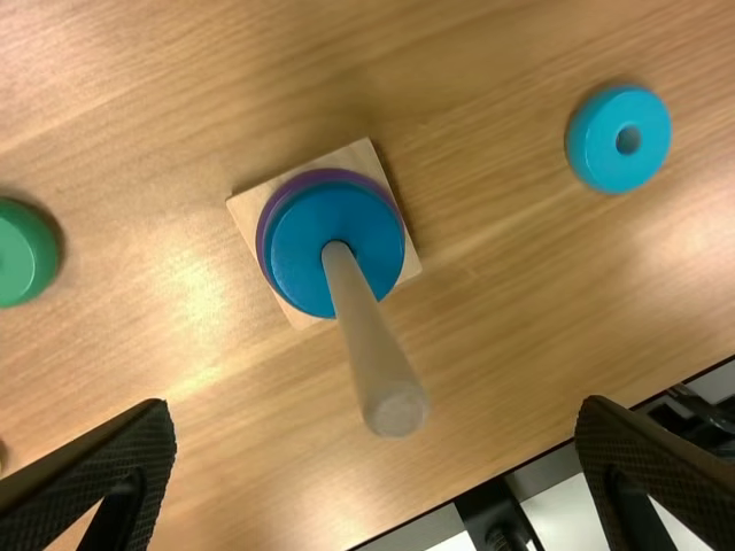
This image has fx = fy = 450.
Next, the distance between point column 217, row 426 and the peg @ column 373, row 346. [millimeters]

223

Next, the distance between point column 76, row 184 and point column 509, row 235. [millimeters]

251

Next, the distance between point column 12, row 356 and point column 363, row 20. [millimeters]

273

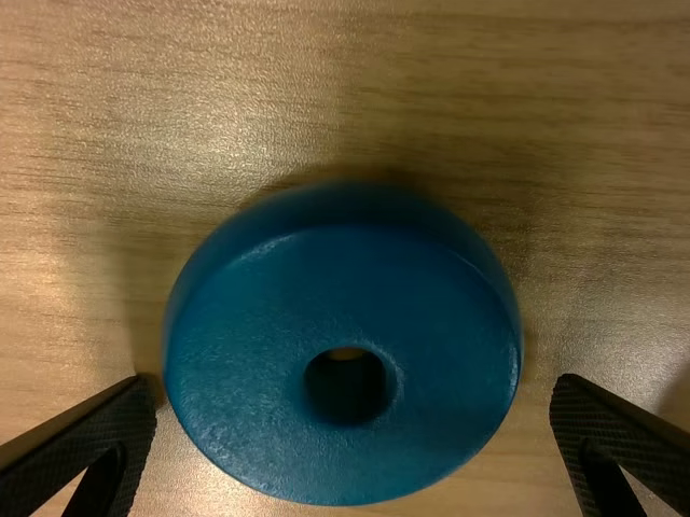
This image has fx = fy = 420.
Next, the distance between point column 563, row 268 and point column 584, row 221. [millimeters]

11

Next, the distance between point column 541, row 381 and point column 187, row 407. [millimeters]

79

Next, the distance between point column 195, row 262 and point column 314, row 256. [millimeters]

21

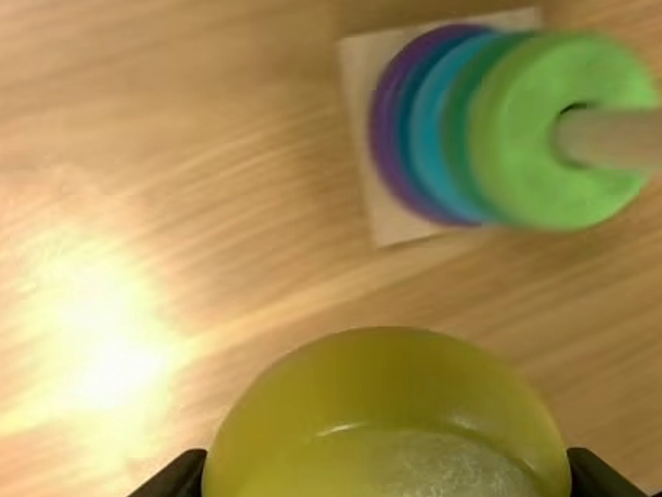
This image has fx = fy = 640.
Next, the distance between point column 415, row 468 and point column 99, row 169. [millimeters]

227

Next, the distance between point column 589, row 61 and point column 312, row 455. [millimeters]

134

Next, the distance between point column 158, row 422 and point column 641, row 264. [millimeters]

243

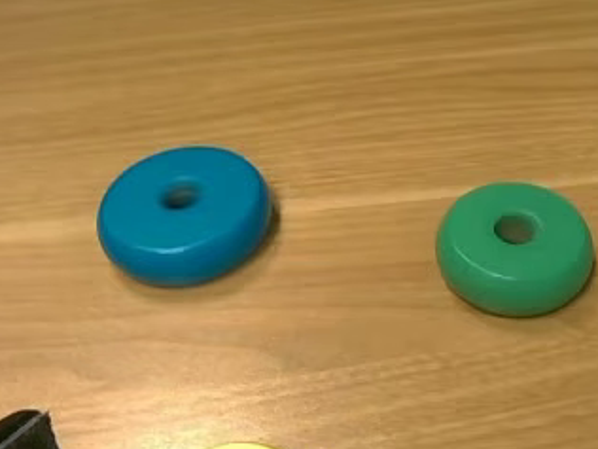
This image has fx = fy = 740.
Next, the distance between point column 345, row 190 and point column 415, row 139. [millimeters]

46

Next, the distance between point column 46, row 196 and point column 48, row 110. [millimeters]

67

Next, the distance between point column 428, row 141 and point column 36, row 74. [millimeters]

215

